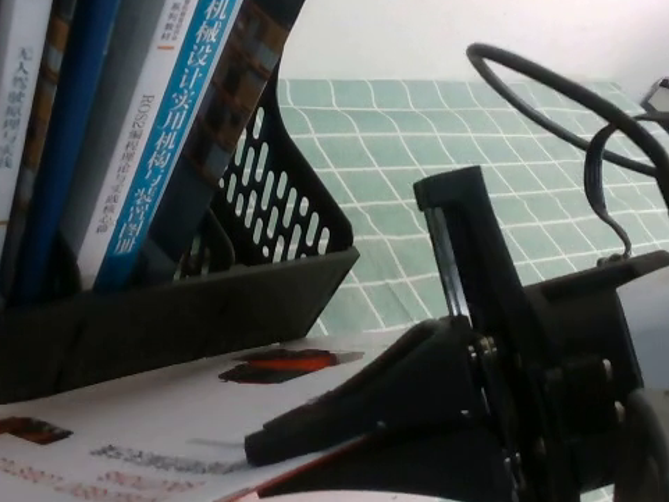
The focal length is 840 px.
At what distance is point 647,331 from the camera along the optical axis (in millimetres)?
217

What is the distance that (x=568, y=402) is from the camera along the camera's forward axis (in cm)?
21.4

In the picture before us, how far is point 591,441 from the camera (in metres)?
0.215

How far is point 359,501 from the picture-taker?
45.9 cm

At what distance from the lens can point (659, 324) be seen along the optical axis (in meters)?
0.217

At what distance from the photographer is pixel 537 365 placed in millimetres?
217

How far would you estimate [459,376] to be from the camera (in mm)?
207

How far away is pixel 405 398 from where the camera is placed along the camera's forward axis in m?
0.207

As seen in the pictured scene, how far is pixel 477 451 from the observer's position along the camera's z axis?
206 mm
